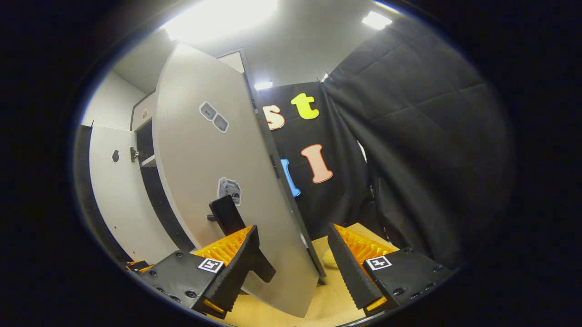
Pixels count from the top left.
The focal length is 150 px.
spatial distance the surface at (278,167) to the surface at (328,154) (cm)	84
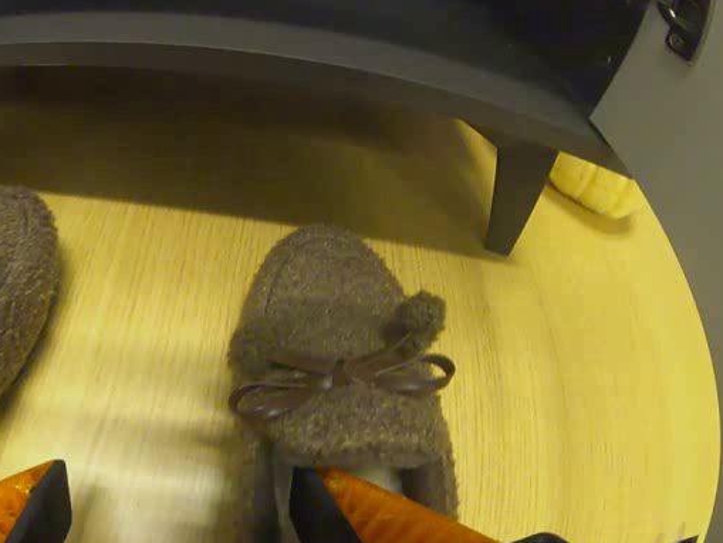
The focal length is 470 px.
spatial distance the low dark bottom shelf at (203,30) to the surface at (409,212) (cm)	19
